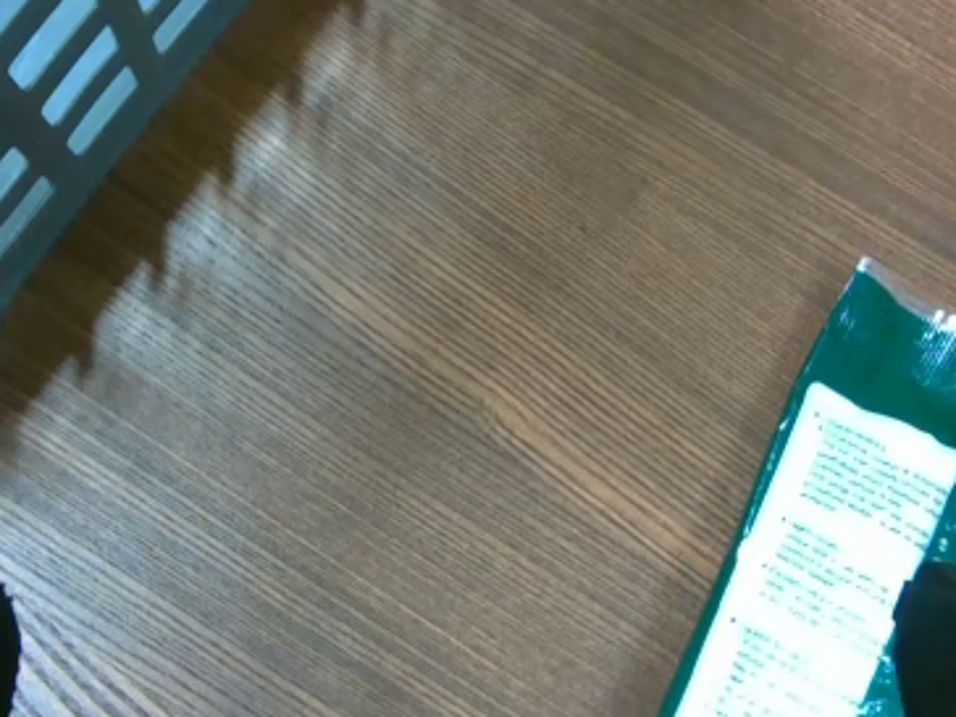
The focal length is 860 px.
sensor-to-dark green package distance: 10.5 in
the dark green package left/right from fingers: 6.1 in to the right
